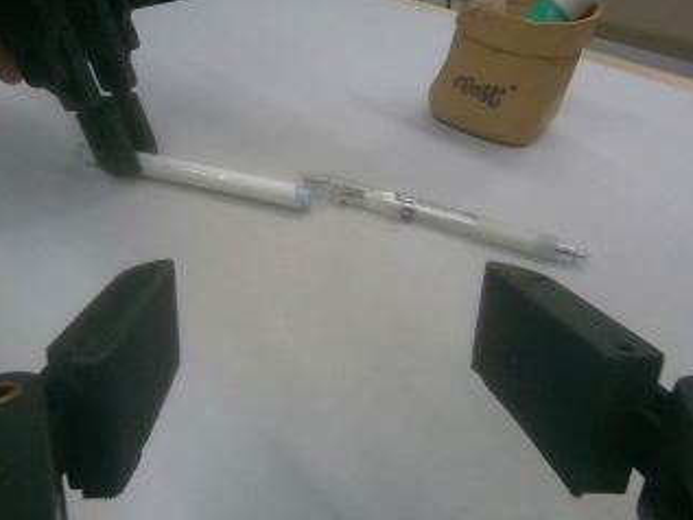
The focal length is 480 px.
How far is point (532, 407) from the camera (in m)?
0.083
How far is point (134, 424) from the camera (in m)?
0.075
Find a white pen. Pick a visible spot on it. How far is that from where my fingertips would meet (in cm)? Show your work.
Where the fingertips would meet: pixel (321, 285), depth ≈ 11.2 cm
White pen: pixel (350, 193), depth ≈ 26.0 cm
Forward = object depth - fingertip depth = 26.0 - 11.2 = 14.8 cm
Right of the fingertips ≈ 2.8 cm
Down from the fingertips ≈ -4.2 cm
Straight-line distance = sqrt(forward^2 + right^2 + down^2) = sqrt(14.8^2 + 2.8^2 + (-4.2)^2) = 15.6 cm
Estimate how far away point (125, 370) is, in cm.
7.2
